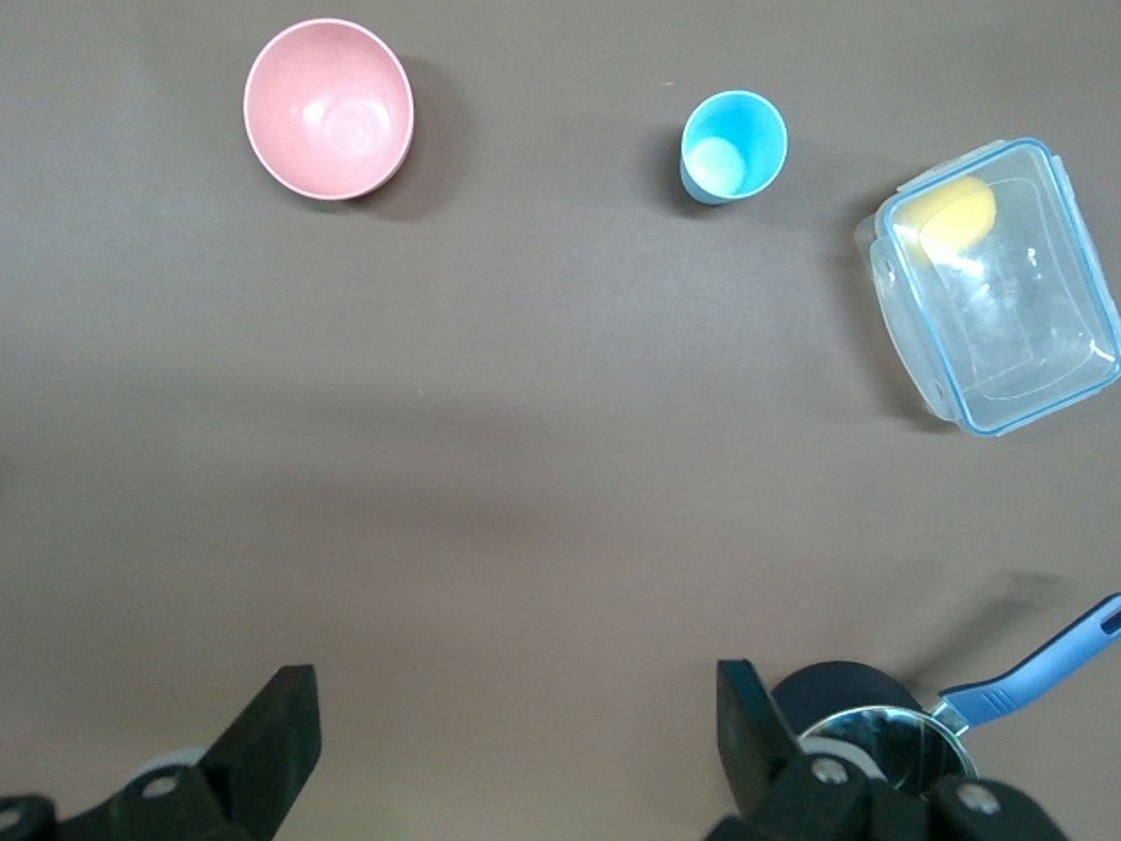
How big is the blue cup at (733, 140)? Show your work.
True size: about 9.0 cm
Edges: (733, 91), (733, 200)
Size in the image = 200 - 91 = 109 px
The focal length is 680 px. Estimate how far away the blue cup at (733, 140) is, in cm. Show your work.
Depth = focal length * true size / size in the image = 680 * 9.0 / 109 = 56.1 cm
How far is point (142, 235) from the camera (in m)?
0.595
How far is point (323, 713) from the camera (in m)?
0.649
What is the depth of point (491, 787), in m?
0.655
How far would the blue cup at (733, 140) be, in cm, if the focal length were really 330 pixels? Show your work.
Depth = focal length * true size / size in the image = 330 * 9.0 / 109 = 27.2 cm
